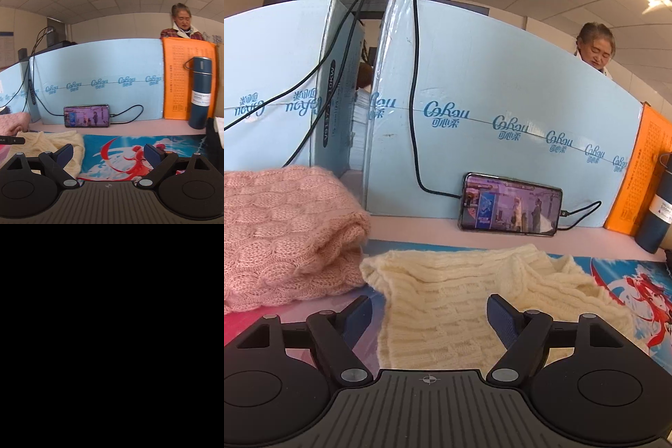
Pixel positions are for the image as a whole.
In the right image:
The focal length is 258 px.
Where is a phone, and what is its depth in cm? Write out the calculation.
Position in the image: (511, 205)
Opposite edges: (508, 233), (513, 179)
Size in pixels = sqrt((513 - 508)**2 + (233 - 179)**2) = 54 px
True size ~ 7.4 cm
Distance from the camera = focal length * true size / size in pixels = 258 * 7.4 / 54 = 35.4 cm
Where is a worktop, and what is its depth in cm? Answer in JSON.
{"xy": [416, 231], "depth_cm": 30.9}
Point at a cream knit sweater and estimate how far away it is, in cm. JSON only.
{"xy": [464, 303], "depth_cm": 19.7}
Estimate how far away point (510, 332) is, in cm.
10.3
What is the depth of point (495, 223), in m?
0.34
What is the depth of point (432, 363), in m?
0.14
